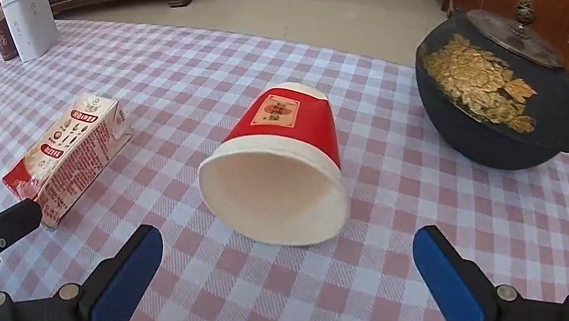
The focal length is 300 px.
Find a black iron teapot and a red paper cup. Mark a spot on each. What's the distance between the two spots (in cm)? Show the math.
Black iron teapot: pixel (499, 93), depth ~ 14.6 cm
Red paper cup: pixel (272, 181), depth ~ 14.0 cm
Difference across the image ~ 14.3 cm
Depth difference = 14.6 - 14.0 = 0.6 cm
Total distance = sqrt(difference across the image**2 + depth difference**2) = sqrt(14.3**2 + 0.6**2) = 14.3 cm
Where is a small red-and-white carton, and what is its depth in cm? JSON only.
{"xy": [69, 157], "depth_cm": 16.4}
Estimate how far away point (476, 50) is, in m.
0.159
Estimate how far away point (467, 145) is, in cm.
18.1
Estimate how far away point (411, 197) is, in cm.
18.1
